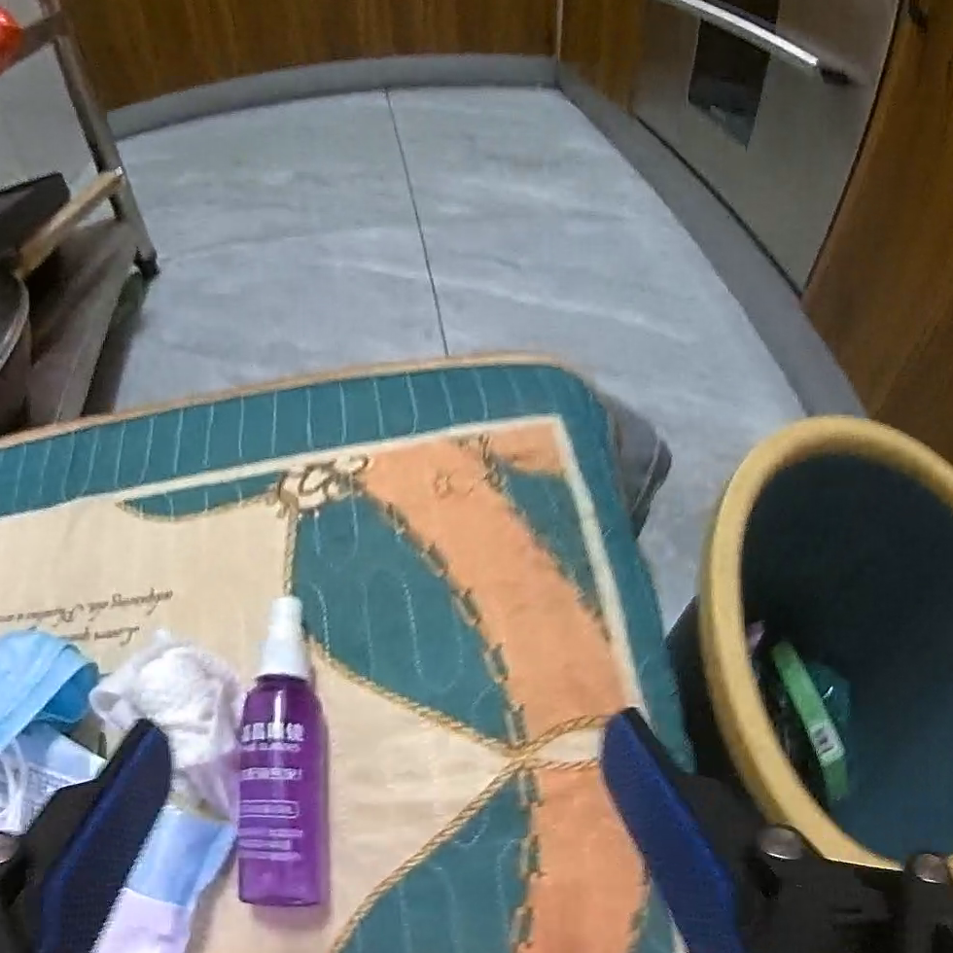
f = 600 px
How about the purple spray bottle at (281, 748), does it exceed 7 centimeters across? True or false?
false
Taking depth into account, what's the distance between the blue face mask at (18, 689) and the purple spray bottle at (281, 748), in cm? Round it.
12 centimeters
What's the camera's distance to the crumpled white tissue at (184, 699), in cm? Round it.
21 centimeters
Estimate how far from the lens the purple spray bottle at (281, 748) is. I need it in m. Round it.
0.21 meters
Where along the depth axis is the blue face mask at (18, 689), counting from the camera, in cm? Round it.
22 centimeters
